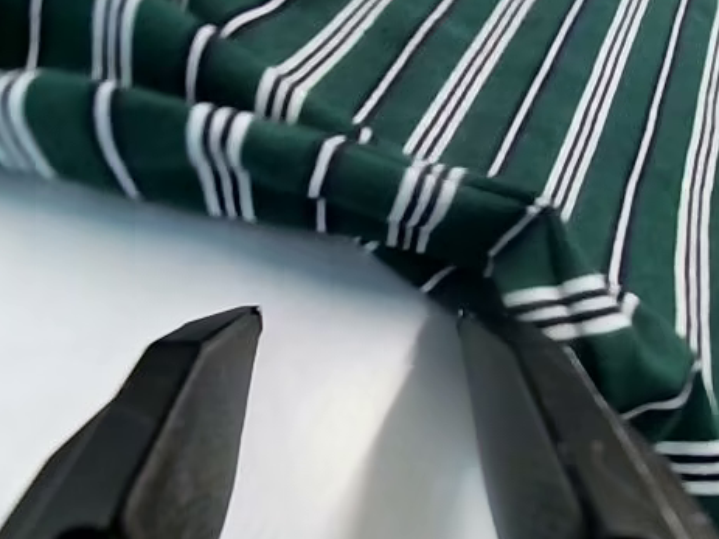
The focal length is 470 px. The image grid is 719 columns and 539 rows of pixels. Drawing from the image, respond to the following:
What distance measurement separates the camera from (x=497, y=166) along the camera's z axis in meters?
0.141

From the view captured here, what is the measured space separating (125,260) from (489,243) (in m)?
0.086

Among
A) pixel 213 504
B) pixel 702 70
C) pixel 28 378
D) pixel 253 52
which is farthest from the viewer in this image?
pixel 702 70

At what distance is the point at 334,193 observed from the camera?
10.8 cm

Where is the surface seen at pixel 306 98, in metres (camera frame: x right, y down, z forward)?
(-0.014, -0.046, 0.127)

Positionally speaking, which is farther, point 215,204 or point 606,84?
point 606,84

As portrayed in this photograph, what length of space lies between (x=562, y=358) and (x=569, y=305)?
0.088 feet

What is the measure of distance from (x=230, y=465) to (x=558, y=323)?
6.7 centimetres

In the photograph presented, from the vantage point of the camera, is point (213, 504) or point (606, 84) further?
point (606, 84)

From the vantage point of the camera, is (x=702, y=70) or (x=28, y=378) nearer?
(x=28, y=378)

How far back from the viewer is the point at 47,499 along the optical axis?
5.2 cm

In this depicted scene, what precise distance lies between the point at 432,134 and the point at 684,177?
86mm

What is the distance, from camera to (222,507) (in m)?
0.077

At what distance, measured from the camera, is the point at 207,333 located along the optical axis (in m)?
0.077

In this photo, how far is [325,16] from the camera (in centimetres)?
15.5

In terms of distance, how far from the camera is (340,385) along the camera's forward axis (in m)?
0.109

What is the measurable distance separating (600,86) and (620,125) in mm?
18

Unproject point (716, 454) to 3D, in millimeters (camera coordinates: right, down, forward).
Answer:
(73, 38, 98)

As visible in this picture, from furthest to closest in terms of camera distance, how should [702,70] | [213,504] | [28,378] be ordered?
[702,70] > [28,378] > [213,504]

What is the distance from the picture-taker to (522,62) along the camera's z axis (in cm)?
16.6

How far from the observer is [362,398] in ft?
0.358

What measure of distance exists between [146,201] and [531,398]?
0.100 m

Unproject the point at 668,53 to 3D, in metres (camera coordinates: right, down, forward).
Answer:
(0.122, -0.085, 0.190)
